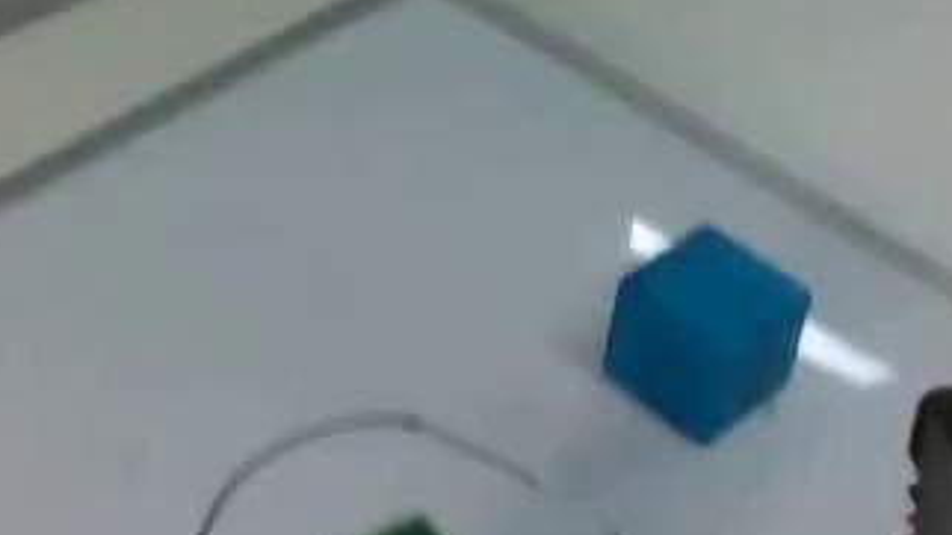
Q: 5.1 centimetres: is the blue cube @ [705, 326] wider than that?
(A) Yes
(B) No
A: A
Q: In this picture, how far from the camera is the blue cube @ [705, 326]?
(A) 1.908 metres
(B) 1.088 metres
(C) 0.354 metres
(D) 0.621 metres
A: D
